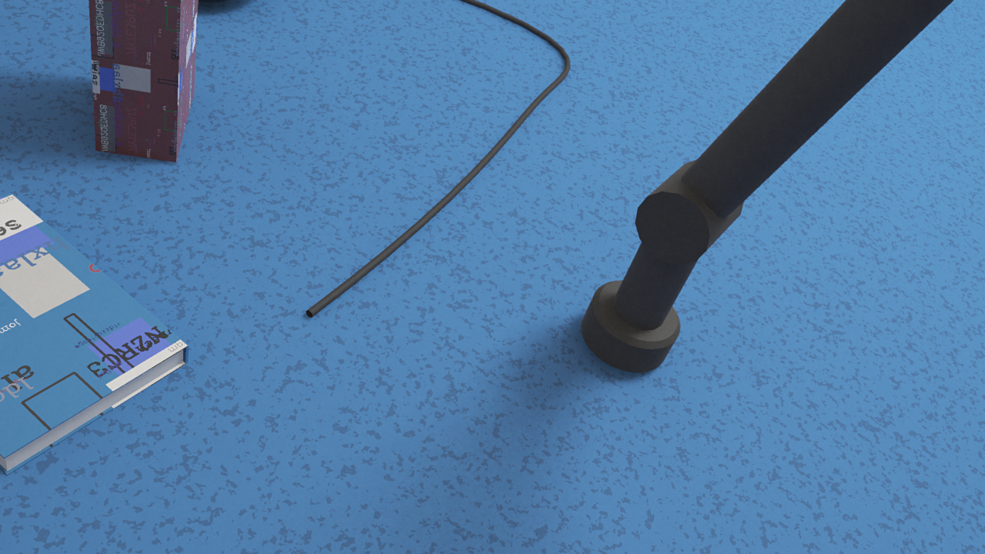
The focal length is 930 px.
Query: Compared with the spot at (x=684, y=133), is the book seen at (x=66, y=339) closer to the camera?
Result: Yes
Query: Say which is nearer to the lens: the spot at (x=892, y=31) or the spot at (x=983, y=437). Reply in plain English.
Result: The spot at (x=892, y=31) is closer to the camera.
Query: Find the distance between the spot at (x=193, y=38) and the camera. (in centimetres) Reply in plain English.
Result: It's roughly 74.5 centimetres from the lens.
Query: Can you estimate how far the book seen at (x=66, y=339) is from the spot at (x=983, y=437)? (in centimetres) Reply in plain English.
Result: Estimated: 68.3 centimetres.
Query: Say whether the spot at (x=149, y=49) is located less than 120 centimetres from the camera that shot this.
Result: Yes
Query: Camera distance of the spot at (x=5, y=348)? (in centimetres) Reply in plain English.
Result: Roughly 55.4 centimetres.
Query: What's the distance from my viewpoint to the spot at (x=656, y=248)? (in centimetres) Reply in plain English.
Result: The spot at (x=656, y=248) sits about 62.4 centimetres away.
